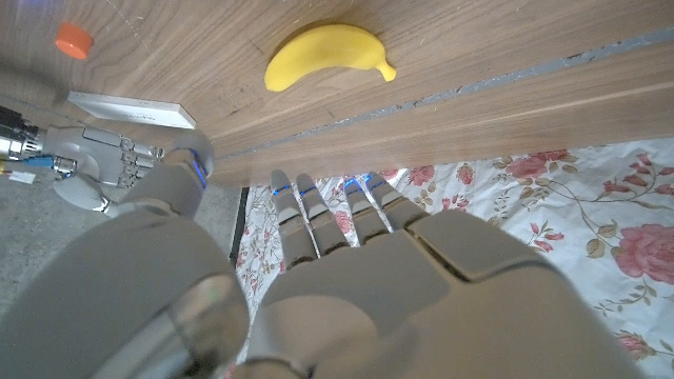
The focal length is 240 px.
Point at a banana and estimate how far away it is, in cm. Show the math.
Pixel: (325, 56)
Edge pixels: (270, 61), (384, 50)
Size in the image = √((384 - 270)² + (61 - 50)²) = 115 px
True size ≈ 12.9 cm
Distance from the camera = focal length · true size / size in the image = 240 · 12.9 / 115 = 26.9 cm
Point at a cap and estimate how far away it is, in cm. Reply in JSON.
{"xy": [73, 39], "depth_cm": 27.3}
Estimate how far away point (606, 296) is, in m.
0.351
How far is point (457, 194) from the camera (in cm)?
52.2
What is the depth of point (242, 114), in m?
0.428
